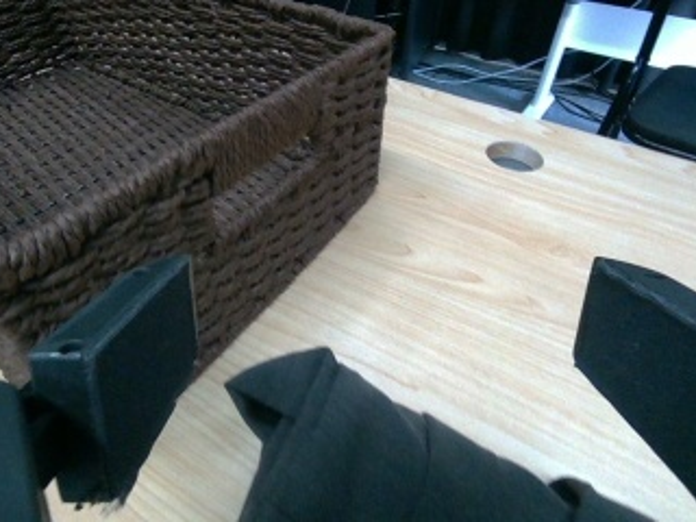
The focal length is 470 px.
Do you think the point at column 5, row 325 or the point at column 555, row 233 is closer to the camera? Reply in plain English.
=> The point at column 5, row 325 is the nearer one.
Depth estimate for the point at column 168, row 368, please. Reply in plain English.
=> It's about 8.1 cm away.
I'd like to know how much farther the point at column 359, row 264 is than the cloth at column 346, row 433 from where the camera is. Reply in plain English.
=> 15.0 cm, approximately.
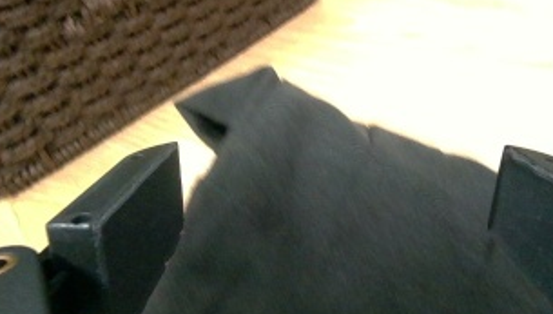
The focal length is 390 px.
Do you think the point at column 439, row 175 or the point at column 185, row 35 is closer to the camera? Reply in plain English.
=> The point at column 439, row 175 is the nearer one.
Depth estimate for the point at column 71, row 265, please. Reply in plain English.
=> It's about 6.6 cm away.
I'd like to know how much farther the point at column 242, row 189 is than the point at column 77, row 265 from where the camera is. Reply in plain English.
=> 5.8 cm, approximately.
